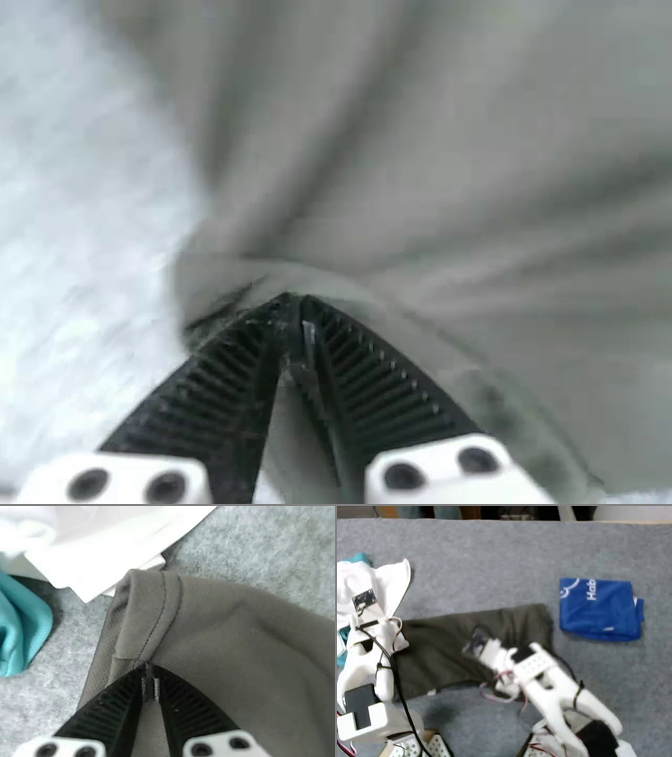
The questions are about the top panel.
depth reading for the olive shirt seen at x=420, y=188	13 cm.
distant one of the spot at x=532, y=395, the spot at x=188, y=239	The spot at x=532, y=395.
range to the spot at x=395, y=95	12 cm.
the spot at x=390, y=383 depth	10 cm.
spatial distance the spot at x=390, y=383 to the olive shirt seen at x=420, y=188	5 cm.
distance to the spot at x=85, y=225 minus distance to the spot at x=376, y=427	3 cm.
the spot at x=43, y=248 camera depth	12 cm.
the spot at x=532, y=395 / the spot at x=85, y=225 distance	13 cm.
